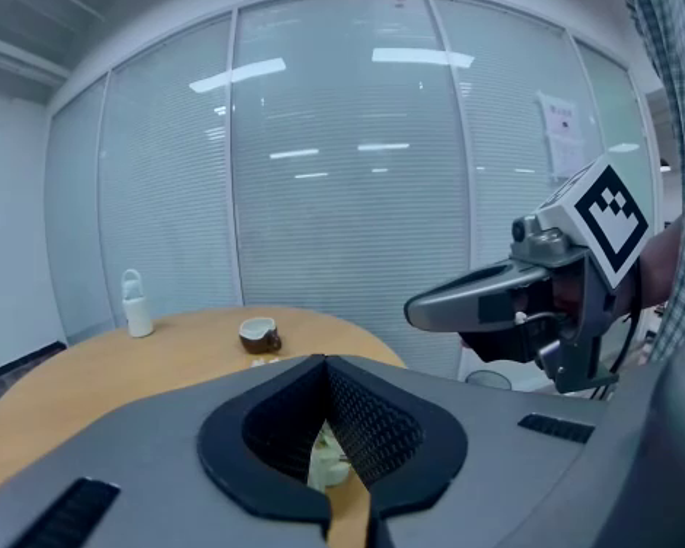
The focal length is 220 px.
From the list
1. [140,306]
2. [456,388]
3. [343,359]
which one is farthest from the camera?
[140,306]

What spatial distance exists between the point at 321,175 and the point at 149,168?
0.964m

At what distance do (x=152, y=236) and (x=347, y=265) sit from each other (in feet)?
3.463

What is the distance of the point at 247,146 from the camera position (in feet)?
2.761

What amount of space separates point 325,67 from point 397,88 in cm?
34.2

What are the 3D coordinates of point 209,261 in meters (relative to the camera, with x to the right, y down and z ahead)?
(-0.645, -0.049, 0.956)

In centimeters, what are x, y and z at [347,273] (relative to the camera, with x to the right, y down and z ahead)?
(2.3, -0.3, 96.2)

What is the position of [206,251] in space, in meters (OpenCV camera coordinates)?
(-0.658, -0.099, 0.945)

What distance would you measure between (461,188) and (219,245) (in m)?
1.133

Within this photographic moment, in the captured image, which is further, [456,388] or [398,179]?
[398,179]

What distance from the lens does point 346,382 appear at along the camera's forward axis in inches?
3.83

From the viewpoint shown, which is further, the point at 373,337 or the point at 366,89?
the point at 366,89

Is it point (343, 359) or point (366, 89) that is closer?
point (343, 359)

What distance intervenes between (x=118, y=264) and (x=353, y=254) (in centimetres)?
141.3

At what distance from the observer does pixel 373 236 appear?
3.037 ft

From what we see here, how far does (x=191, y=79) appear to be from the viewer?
0.737 metres

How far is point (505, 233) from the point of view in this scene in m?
0.909

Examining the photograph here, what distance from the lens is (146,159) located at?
0.832 m

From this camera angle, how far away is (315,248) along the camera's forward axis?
0.941 meters

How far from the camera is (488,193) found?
87.0cm

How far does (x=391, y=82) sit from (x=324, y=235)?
2.512 feet

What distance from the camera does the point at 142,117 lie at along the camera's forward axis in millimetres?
771

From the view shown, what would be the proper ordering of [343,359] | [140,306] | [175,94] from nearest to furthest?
[343,359] < [140,306] < [175,94]
